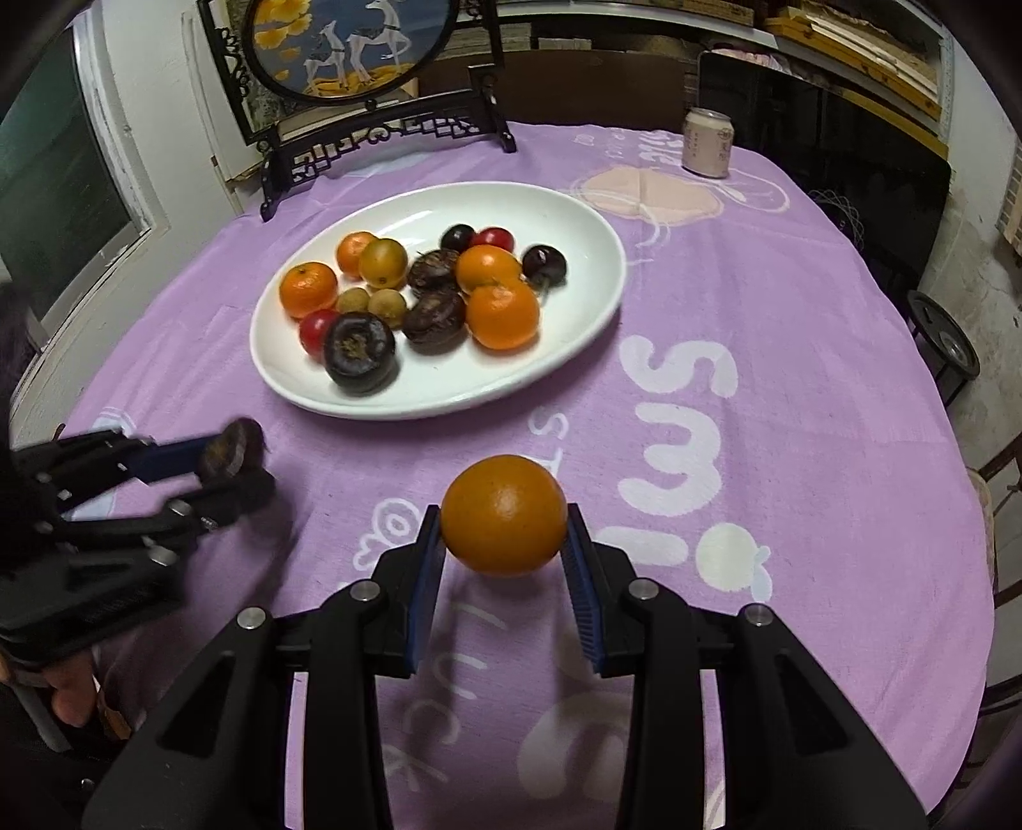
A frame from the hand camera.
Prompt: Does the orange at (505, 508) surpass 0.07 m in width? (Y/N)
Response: N.

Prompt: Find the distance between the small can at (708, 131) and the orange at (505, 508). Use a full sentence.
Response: The real-world distance between the small can at (708, 131) and the orange at (505, 508) is approximately 0.504 m.

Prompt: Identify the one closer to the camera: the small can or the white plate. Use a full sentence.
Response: Between the small can and the white plate, the one that comes first in depth is the white plate.

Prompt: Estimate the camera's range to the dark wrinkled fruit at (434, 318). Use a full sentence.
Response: The camera sees the dark wrinkled fruit at (434, 318) at a depth of 0.209 m.

